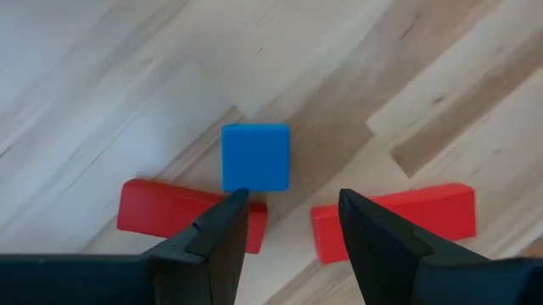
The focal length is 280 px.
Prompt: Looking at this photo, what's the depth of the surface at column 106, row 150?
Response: About 6 inches.

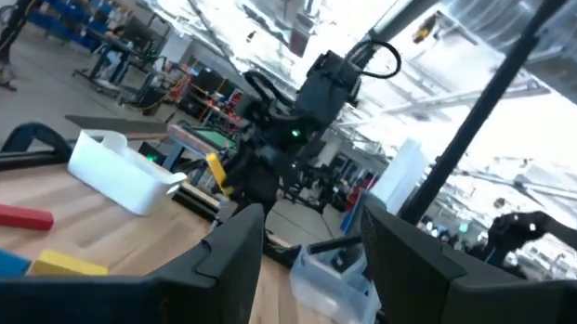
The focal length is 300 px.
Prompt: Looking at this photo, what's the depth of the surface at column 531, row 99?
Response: About 112 inches.

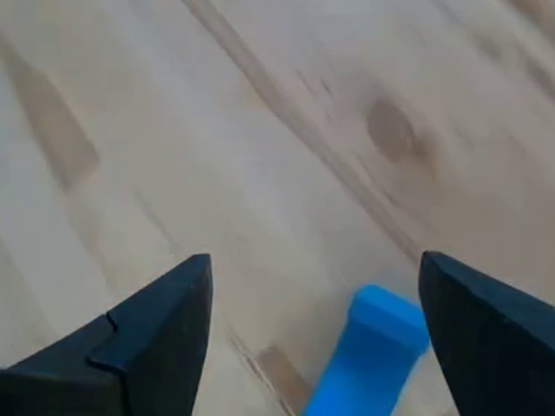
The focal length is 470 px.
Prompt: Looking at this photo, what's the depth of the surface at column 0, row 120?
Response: About 11 inches.

